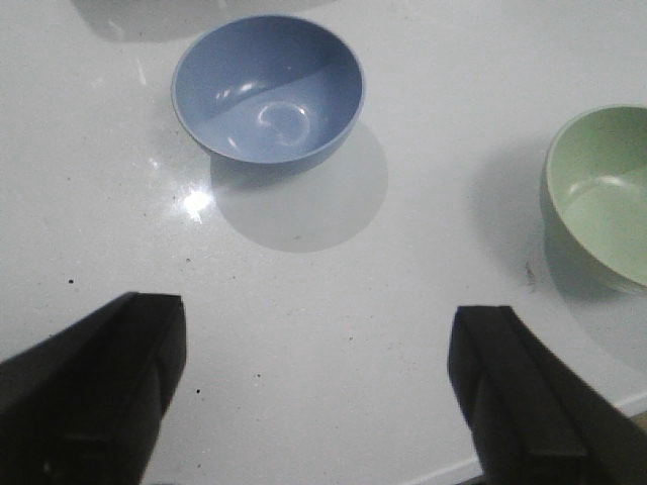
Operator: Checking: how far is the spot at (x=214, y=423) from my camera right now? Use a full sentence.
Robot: The camera's distance to the spot at (x=214, y=423) comes out to 11.9 inches.
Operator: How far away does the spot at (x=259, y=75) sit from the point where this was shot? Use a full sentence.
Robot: The spot at (x=259, y=75) lies at roughly 15.8 inches from the camera.
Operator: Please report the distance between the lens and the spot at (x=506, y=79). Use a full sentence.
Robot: Measured from the camera, the spot at (x=506, y=79) is 16.7 inches away.
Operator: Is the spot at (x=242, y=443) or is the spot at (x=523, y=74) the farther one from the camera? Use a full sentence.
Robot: Between the spot at (x=523, y=74) and the spot at (x=242, y=443), the one that lies farther from the camera is the spot at (x=523, y=74).
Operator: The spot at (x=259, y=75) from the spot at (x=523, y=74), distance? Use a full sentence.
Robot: In the real scene, the spot at (x=259, y=75) and the spot at (x=523, y=74) are separated by 8.8 inches, point to point.
